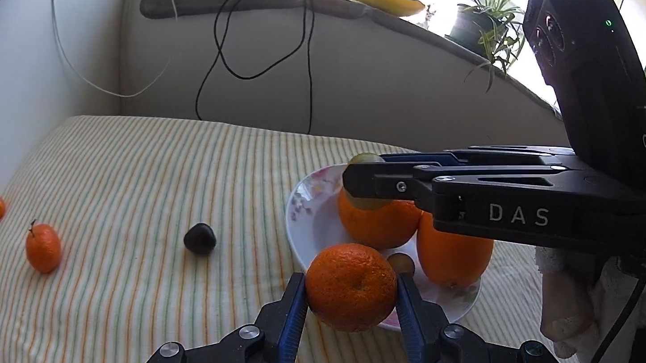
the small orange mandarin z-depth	10.3 centimetres
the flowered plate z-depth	22.2 centimetres
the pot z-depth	43.2 centimetres
